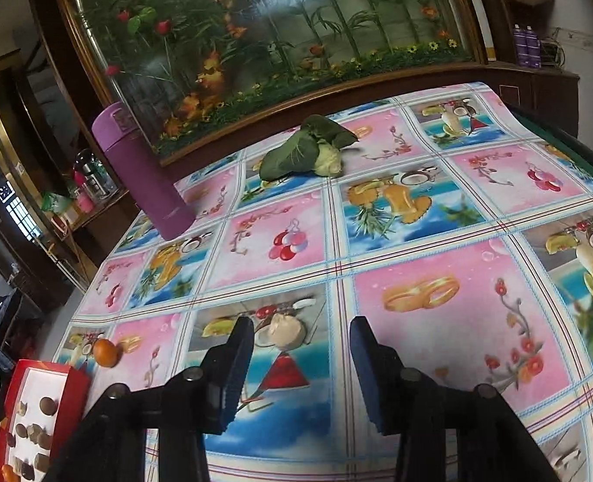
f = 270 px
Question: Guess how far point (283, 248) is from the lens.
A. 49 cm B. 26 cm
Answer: B

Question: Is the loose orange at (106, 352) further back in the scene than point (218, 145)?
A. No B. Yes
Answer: A

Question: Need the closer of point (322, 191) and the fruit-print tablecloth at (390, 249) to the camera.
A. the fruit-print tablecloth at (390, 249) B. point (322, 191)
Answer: A

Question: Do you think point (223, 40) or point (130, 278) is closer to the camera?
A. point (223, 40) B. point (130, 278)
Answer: B

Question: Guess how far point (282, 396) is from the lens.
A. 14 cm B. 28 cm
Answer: A

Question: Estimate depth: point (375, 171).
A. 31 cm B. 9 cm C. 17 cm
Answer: A

